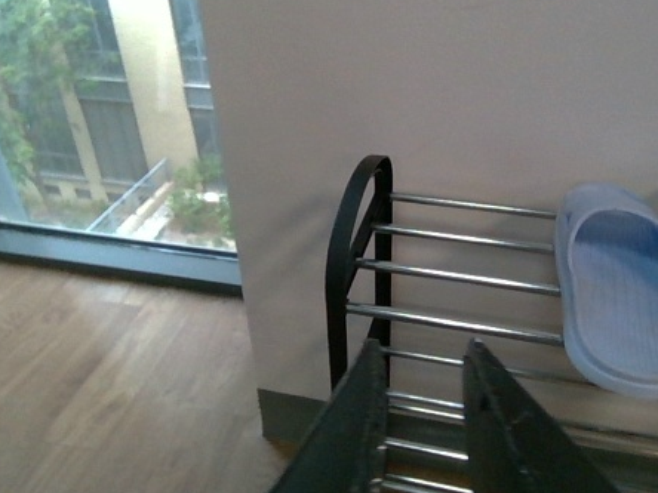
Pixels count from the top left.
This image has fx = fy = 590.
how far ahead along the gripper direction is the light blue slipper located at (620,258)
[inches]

12.6

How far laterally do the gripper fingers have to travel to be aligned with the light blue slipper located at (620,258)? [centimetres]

18.7 to the right

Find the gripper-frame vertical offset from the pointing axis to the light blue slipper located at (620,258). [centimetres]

19.0 down

